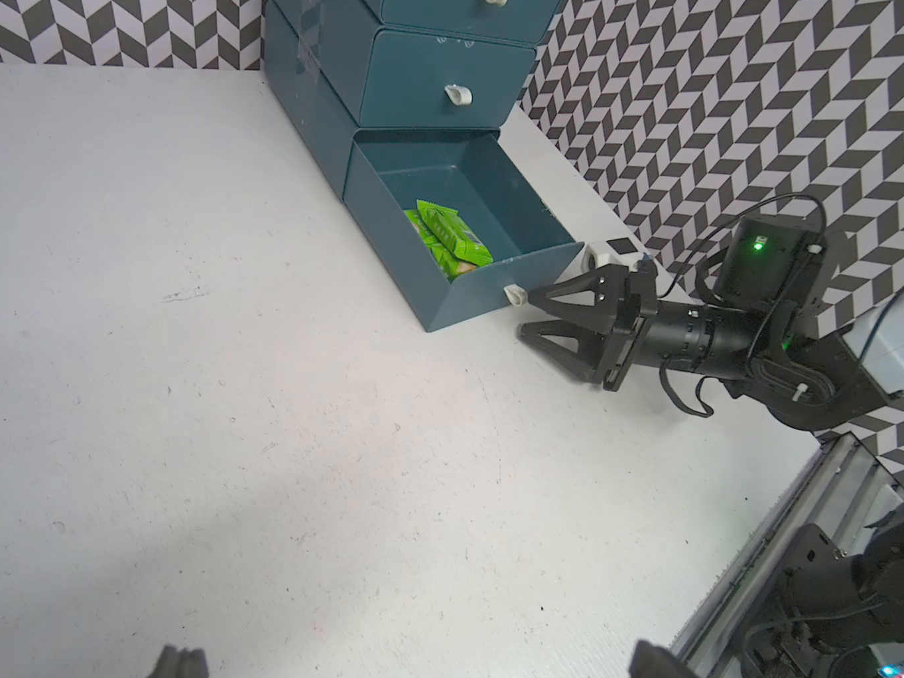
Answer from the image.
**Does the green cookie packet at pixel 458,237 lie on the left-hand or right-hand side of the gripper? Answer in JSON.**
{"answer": "right"}

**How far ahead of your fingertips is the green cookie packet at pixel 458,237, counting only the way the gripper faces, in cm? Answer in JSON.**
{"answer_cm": 41.5}

